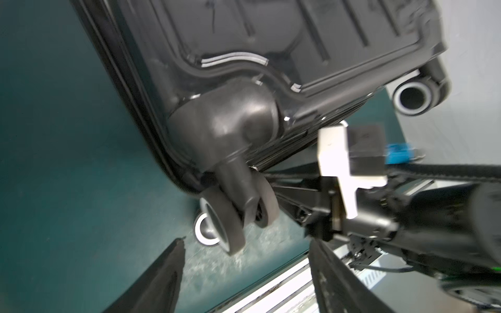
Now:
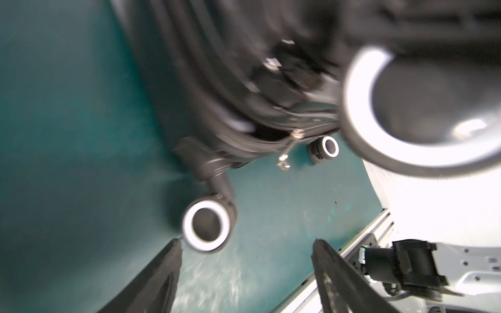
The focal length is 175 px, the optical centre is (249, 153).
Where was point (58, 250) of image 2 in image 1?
[125, 243]
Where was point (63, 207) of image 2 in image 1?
[121, 219]
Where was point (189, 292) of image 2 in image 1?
[204, 262]
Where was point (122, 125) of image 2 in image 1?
[143, 157]
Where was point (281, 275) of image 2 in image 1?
[279, 249]
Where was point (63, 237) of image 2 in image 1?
[126, 236]
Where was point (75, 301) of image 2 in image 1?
[139, 268]
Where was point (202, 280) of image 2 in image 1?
[213, 255]
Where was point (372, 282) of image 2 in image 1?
[382, 254]
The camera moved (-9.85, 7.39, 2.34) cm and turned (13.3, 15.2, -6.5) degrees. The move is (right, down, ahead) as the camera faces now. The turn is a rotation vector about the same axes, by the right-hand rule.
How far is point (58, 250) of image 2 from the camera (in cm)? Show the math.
Same point in image 1: (125, 243)
Lens distortion: small, but non-square pixels can throw off triangulation
Depth by eye ≈ 14.5 cm
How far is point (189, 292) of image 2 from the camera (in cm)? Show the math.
Same point in image 1: (204, 262)
Lens distortion: small, but non-square pixels can throw off triangulation
Depth by eye ≈ 19.1 cm
